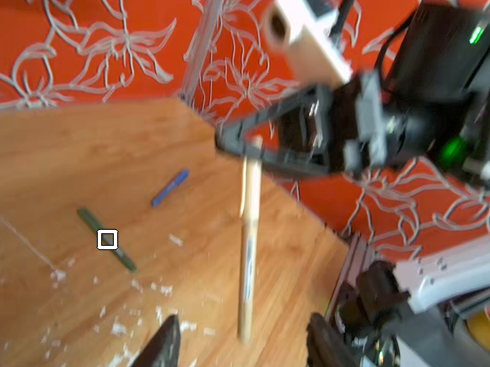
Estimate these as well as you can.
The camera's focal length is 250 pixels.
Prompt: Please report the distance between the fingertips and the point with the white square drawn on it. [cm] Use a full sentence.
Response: Measured at the fingertips, my distance to the point with the white square drawn on it is 36.8 cm.

